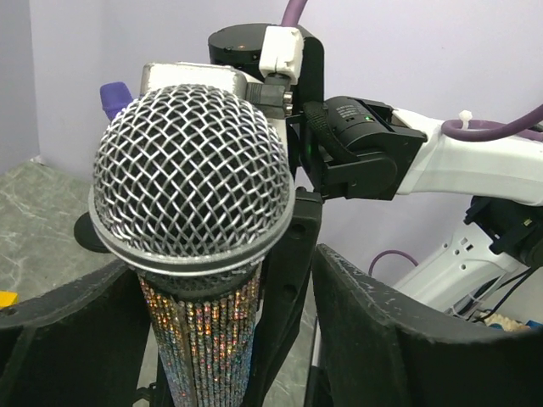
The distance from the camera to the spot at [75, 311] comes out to 7.6cm.
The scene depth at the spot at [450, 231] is 73.6cm.
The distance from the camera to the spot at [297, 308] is 21.0cm.
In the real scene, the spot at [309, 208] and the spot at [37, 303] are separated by 11.6cm, point to point.
